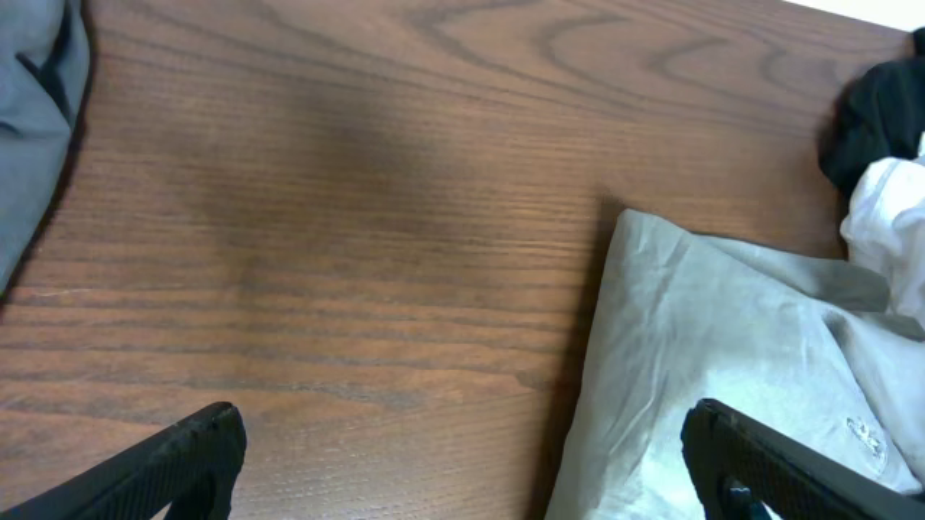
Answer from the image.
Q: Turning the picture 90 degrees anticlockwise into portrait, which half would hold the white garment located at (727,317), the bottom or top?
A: top
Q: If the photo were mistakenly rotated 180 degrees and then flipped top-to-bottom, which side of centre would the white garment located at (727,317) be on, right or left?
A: left
